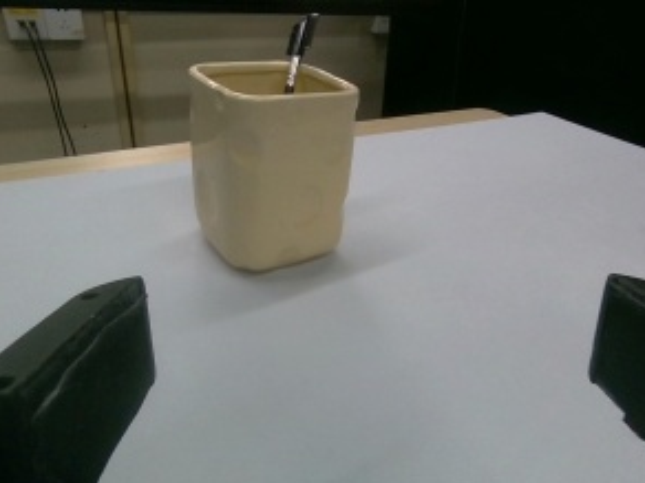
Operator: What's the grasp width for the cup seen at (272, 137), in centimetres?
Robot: 9.5 centimetres
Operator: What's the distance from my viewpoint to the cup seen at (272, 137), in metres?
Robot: 0.247 metres
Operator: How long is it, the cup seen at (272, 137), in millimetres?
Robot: 133 millimetres
